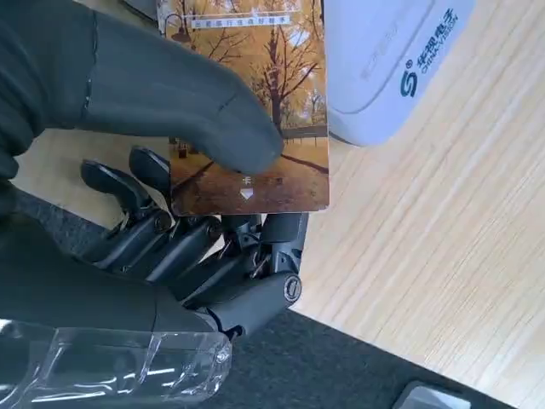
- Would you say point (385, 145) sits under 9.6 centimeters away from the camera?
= nope
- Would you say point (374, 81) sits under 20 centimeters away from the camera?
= yep
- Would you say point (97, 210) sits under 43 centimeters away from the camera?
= yep
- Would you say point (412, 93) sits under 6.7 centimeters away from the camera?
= nope
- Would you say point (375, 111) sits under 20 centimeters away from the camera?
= yep
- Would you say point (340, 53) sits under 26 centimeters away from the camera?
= yep
